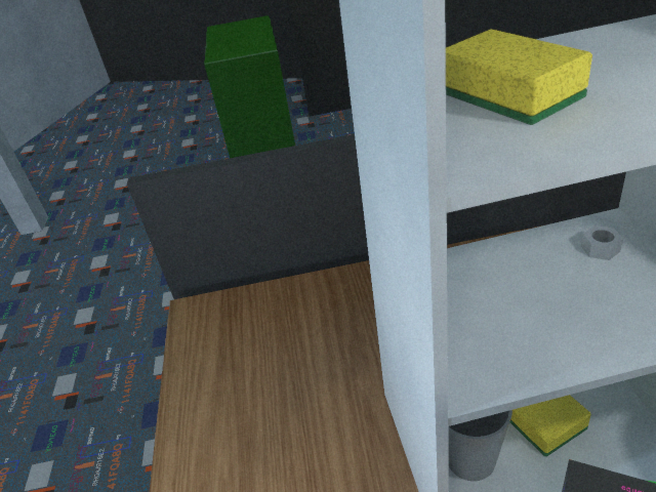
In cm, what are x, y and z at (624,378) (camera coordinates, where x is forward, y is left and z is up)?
(46.7, -24.4, -10.9)

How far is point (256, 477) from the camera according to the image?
2.214 ft

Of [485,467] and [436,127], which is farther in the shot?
[485,467]

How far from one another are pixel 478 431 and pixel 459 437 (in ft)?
0.331

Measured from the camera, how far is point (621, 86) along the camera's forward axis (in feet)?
1.322

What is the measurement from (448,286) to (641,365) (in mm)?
180

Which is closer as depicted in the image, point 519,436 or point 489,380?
point 489,380

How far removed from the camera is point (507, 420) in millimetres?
568

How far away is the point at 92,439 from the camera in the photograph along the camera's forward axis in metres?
1.831

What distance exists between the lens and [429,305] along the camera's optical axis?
377mm

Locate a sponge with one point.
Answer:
[517,75]

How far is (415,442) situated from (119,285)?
2.114 m

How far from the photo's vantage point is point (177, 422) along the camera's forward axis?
752mm

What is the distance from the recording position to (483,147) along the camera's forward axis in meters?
0.363

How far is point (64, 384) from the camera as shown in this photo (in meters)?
2.034

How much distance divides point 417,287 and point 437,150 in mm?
127

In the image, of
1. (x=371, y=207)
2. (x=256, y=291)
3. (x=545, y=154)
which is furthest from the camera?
(x=256, y=291)

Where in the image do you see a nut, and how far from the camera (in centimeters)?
[602,242], 56.5 centimeters

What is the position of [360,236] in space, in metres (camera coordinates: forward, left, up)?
(1.001, -0.057, 0.017)
